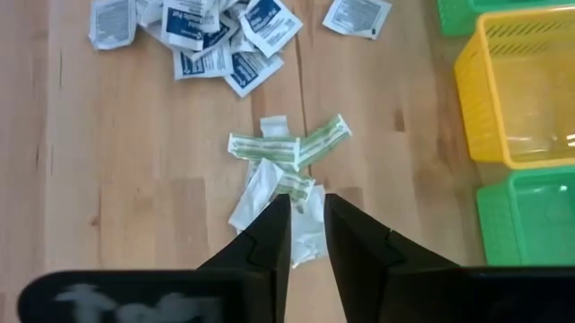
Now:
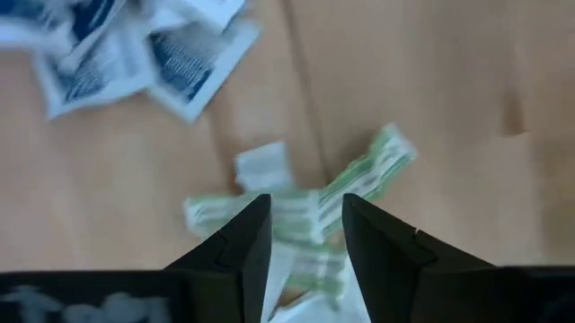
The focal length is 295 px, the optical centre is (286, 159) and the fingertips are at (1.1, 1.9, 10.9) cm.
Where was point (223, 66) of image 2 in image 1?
[263, 75]
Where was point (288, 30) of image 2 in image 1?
[298, 65]
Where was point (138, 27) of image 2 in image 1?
[228, 50]
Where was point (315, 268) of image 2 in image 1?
[293, 183]
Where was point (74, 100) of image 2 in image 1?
[188, 74]
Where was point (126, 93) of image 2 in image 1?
[214, 77]
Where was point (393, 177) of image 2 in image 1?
[339, 142]
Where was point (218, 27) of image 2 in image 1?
[266, 56]
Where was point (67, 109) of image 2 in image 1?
[184, 77]
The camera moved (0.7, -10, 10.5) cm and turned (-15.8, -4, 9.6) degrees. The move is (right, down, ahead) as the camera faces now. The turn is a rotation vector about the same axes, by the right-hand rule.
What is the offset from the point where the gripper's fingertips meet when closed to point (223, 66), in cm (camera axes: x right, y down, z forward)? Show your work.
Same point in image 1: (263, 75)
Lens distortion: small
Without the rotation = (263, 75) rotated by (15.8, 4, -9.6) degrees = (259, -18)
Parallax in y = -18 − 66 = -84 px
Pixels from centre = -18 − 159 = -177 px
Depth = (focal length × move down − pixels from centre × move ahead) ÷ parallax = (295 × (-10) − (-177) × 10.5) ÷ (-84) = (-2950 − (-1858.5)) ÷ (-84) = -1091.5 ÷ (-84) = 13.0 cm
Right of the camera = (x − centre x) × depth ÷ focal length = (223 − 286) × 13.0 ÷ 295 = -2.8 cm
Down from the camera = (y − centre y) × depth ÷ focal length = (66 − 159) × 13.0 ÷ 295 = -4.1 cm
Offset = (right, down, depth) − fingertips = (-2.8, -4.1, 13.0) − (1.1, 1.9, 10.9) = (-3.9, -6.0, 2.1) cm
Would closing now pinch that exact spot? no
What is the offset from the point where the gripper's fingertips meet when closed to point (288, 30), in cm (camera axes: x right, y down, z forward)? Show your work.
Same point in image 1: (298, 65)
Lens distortion: small
Without the rotation = (298, 65) rotated by (15.8, 4, -9.6) degrees = (296, -39)
Parallax in y = -39 − 30 = -69 px
Pixels from centre = -39 − 159 = -198 px
Depth = (focal length × move down − pixels from centre × move ahead) ÷ parallax = (295 × (-10) − (-198) × 10.5) ÷ (-69) = (-2950 − (-2079)) ÷ (-69) = -871 ÷ (-69) = 12.6 cm
Right of the camera = (x − centre x) × depth ÷ focal length = (288 − 286) × 12.6 ÷ 295 = 0.1 cm
Down from the camera = (y − centre y) × depth ÷ focal length = (30 − 159) × 12.6 ÷ 295 = -5.5 cm
Offset = (right, down, depth) − fingertips = (0.1, -5.5, 12.6) − (1.1, 1.9, 10.9) = (-1.0, -7.4, 1.7) cm
Would closing now pinch that exact spot? no
